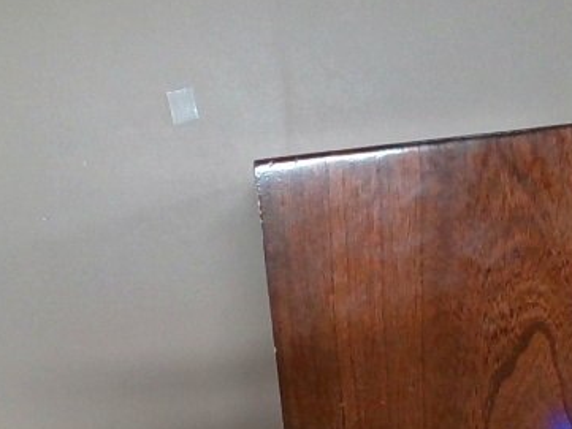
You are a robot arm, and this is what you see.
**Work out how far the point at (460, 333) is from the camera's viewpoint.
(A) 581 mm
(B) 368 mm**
(B)

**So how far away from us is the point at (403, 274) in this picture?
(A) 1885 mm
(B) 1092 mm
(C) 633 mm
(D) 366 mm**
(D)

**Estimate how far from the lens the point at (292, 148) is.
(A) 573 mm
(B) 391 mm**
(A)

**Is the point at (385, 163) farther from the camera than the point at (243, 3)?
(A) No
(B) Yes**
(A)

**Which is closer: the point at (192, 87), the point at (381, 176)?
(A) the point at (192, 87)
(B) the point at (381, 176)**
(B)

